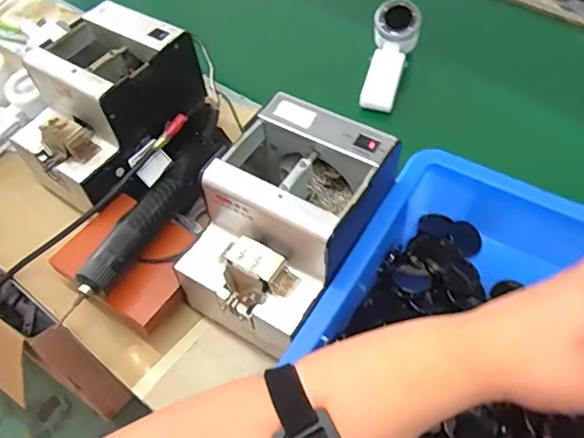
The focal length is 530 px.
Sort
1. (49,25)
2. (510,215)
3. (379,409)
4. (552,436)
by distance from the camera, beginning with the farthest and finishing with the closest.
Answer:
(49,25), (510,215), (552,436), (379,409)

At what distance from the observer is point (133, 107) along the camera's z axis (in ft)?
1.738

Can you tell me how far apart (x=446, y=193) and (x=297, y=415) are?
11.85 inches

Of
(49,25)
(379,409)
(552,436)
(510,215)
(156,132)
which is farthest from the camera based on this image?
(49,25)

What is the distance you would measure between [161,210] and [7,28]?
1.524 ft

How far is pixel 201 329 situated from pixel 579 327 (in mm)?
332

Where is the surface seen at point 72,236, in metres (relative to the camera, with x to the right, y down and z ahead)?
(-0.226, 0.018, 0.548)

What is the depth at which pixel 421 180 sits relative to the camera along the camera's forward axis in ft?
1.740

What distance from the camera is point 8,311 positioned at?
0.931m

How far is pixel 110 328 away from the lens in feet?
1.693

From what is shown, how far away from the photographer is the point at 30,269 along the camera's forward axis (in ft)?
1.816

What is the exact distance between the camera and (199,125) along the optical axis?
0.588m

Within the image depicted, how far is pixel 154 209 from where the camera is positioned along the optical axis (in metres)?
0.521

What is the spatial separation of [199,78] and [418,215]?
274 millimetres

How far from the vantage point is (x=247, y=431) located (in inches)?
12.07

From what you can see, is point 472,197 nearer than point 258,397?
No

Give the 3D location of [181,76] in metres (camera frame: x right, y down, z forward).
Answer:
(-0.115, -0.149, 0.554)

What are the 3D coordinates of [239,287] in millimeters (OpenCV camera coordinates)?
(-45, 57, 447)

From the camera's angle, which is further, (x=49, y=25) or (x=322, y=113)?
(x=49, y=25)

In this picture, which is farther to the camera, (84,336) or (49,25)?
(49,25)

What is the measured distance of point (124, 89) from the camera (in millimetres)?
518

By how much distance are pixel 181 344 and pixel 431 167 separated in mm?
295

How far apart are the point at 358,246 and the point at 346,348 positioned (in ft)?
0.443
